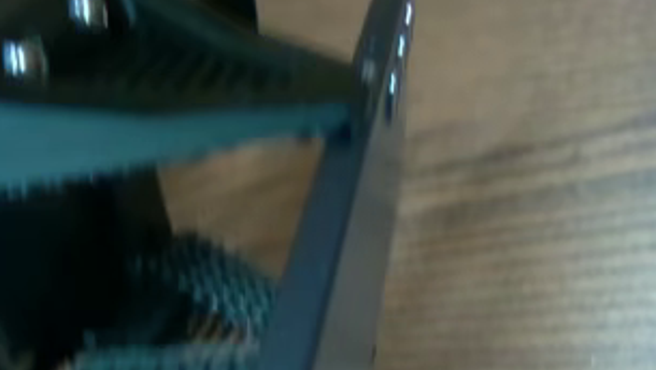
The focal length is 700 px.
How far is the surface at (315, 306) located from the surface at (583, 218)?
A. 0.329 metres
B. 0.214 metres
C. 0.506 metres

B.

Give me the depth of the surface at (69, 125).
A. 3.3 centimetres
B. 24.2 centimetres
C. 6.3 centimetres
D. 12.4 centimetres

D.

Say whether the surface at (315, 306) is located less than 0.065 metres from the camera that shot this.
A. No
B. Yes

A.

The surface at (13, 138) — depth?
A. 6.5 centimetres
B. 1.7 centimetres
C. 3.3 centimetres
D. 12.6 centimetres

D.

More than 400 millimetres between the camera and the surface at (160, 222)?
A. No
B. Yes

A.

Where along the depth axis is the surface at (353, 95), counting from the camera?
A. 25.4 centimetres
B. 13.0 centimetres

B.

